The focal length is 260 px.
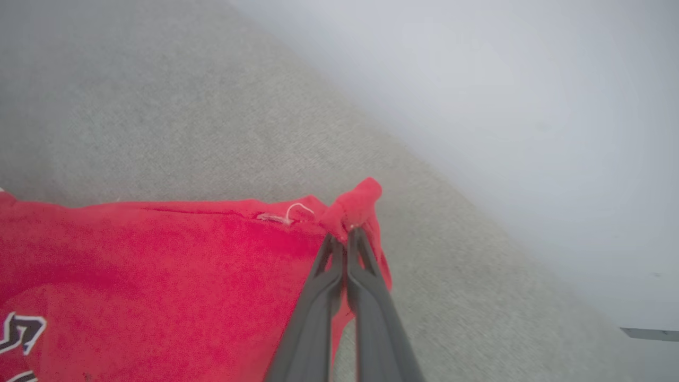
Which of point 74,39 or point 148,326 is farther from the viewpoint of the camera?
point 74,39

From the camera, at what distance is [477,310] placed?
0.692 ft

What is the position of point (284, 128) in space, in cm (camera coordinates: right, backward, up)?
(-5.4, -25.9, 6.1)

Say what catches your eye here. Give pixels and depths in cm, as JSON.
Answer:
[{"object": "pale wall", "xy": [530, 80], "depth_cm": 26.1}]

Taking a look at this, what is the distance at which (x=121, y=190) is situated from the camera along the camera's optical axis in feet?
0.705

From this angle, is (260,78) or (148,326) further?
(260,78)

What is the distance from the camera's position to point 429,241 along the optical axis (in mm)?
230

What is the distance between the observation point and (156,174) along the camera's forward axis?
0.733 ft

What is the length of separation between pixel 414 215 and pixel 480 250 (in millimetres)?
67

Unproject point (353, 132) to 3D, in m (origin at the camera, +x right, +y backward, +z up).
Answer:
(0.015, -0.269, 0.059)

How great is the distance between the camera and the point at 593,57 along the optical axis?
0.701ft

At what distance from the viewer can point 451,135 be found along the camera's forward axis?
14.44 inches

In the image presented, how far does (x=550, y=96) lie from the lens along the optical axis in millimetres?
259

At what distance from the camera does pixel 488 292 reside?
219mm

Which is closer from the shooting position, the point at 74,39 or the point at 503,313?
the point at 503,313

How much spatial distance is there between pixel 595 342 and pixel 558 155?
0.192 metres

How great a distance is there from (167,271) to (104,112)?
0.589ft

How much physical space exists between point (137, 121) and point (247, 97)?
105mm
